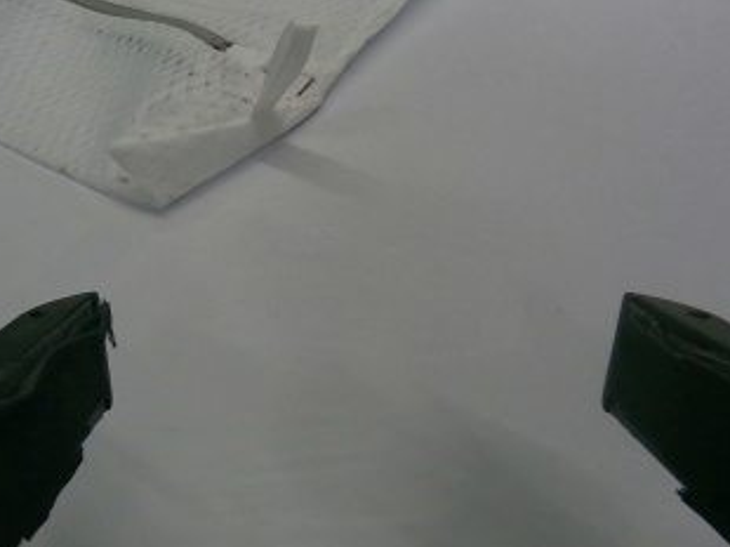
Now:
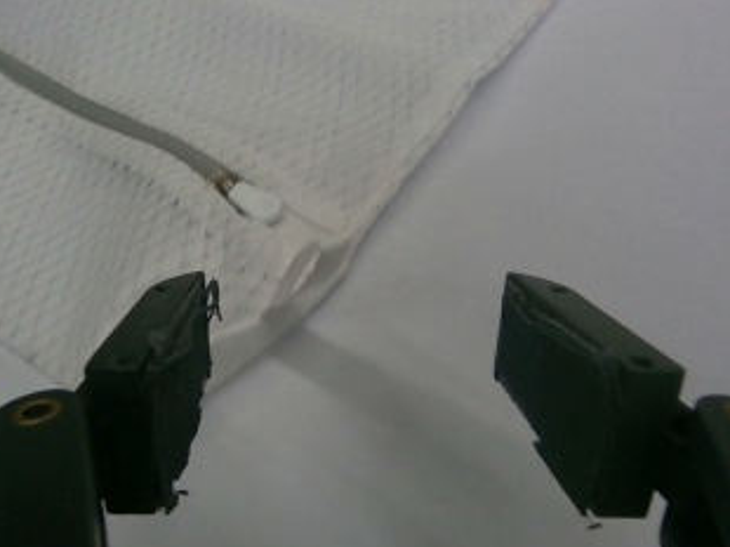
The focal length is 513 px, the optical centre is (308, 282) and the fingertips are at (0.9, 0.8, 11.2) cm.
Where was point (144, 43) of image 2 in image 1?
out of view
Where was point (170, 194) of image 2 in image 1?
[176, 56]
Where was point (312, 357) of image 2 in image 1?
[298, 162]
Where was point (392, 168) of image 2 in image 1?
[359, 31]
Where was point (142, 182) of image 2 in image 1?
[153, 50]
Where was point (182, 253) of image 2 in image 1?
[187, 92]
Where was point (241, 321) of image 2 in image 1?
[231, 121]
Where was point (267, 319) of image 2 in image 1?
[256, 121]
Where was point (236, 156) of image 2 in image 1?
[232, 29]
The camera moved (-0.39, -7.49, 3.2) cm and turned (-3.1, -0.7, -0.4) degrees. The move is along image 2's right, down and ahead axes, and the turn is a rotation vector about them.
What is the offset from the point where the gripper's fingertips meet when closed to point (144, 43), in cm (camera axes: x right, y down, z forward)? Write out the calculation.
In image 1: out of view, so can't triangulate
Depth ≈ 20.7 cm
Right of the camera = (x - centre x) * depth / focal length = (144 - 308) * 20.7 / 513 = -6.6 cm
Down from the camera = (y - centre y) * depth / focal length = (43 - 282) * 20.7 / 513 = -9.6 cm
Offset = (right, down, depth) - fingertips = (-6.6, -9.6, 20.7) - (0.9, 0.8, 11.2) = (-7.5, -10.4, 9.5) cm
Would the fingertips close on that exact spot? no
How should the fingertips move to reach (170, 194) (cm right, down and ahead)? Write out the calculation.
In image 1: (176, 56)
Lens distortion: small
Without the rotation = (176, 56) rotated by (3.1, 0.7, 0.4) degrees = (181, 22)
Disparity in y = 22 - 194 = -172 px
Pixels from centre = 22 - 282 = -260 px
Depth = (focal length * move down - pixels from centre * move ahead) / disparity = (513 * (-7.49) - (-260) * 3.2) / (-172) = (-3842.37 - (-832)) / (-172) = -3010.37 / (-172) = 17.5 cm
Right of the camera = (x - centre x) * depth / focal length = (170 - 308) * 17.5 / 513 = -4.7 cm
Down from the camera = (y - centre y) * depth / focal length = (194 - 282) * 17.5 / 513 = -3.0 cm
Offset = (right, down, depth) - fingertips = (-4.7, -3.0, 17.5) - (0.9, 0.8, 11.2) = (-5.6, -3.8, 6.3) cm
Would the fingertips close on that exact spot? no
